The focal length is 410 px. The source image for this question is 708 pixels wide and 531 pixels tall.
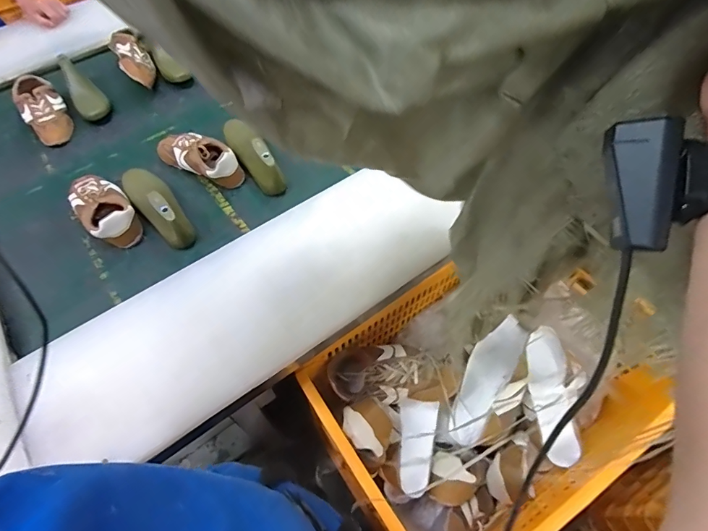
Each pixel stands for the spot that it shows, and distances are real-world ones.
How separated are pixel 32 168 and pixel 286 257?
64.9 centimetres

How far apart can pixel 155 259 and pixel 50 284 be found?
186mm

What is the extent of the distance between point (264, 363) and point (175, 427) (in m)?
0.147

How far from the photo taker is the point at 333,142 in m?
0.431

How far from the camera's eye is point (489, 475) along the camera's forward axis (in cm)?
77.3

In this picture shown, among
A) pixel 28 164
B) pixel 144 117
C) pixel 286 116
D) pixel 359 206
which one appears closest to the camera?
pixel 286 116

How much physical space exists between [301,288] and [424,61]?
1.547ft

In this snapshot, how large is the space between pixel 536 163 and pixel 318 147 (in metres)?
0.228

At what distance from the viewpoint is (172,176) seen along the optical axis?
86.5cm

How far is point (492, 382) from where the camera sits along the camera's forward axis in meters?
0.737

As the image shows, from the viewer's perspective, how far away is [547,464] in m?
0.809

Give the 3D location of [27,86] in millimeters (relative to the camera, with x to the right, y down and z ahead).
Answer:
(-760, -417, 900)

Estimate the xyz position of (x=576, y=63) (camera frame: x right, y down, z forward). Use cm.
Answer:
(16.8, -15.4, 32.1)

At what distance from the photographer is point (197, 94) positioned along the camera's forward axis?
0.994m

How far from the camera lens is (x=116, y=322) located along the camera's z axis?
61.4cm

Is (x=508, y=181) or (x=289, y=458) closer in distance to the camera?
(x=508, y=181)

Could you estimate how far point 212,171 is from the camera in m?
0.801

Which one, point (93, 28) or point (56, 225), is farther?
point (93, 28)

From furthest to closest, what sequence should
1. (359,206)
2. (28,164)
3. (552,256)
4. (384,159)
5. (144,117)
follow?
(144,117) → (28,164) → (359,206) → (384,159) → (552,256)

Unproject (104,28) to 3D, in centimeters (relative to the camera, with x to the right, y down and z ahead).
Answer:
(-64.9, -61.6, 101.7)

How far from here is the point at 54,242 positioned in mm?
757

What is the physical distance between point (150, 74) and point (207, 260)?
62.0 centimetres

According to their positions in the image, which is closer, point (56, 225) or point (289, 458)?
point (56, 225)
